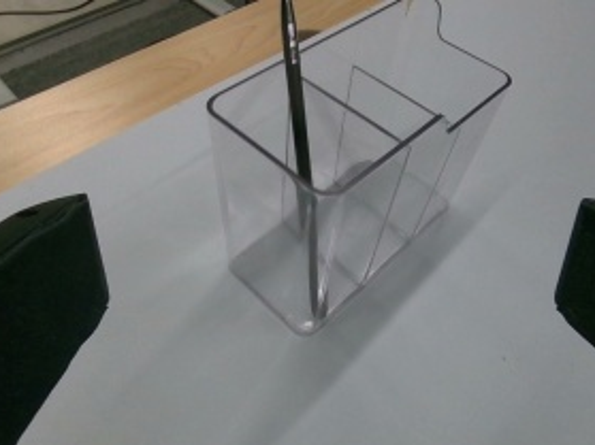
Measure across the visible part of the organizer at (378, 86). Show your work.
Physical span: about 14.4 cm
Edges: (229, 249), (446, 41)
Span in the image = sqrt((446 - 229)^2 + (249 - 41)^2) = 301 px
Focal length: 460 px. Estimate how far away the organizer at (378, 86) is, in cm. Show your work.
Depth = focal length * physical span / span in the image = 460 * 14.4 / 301 = 22.0 cm
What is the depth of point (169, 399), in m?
0.202
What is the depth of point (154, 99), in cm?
34.7
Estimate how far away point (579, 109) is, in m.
0.341
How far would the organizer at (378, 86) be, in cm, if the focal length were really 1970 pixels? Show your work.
Depth = focal length * physical span / span in the image = 1970 * 14.4 / 301 = 94.2 cm
